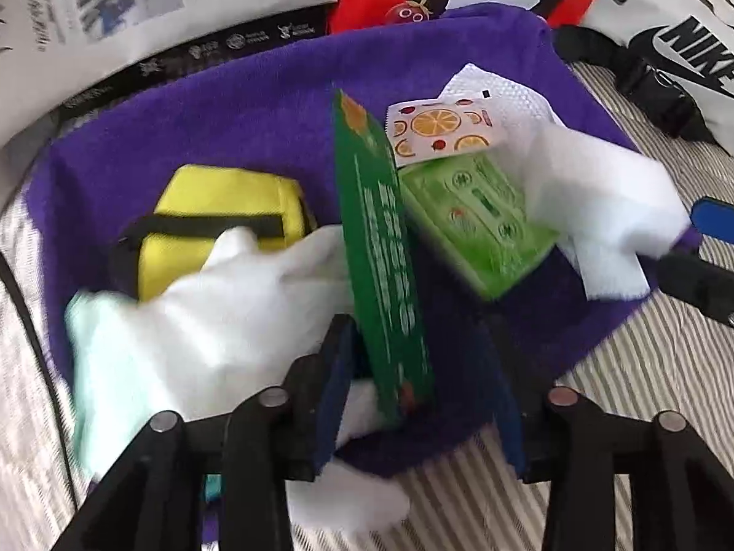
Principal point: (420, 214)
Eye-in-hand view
> Estimate the offset from the camera to the green packet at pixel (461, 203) in centimeters, expressed along x right, y up, z backward.
2.0, 1.2, -17.1
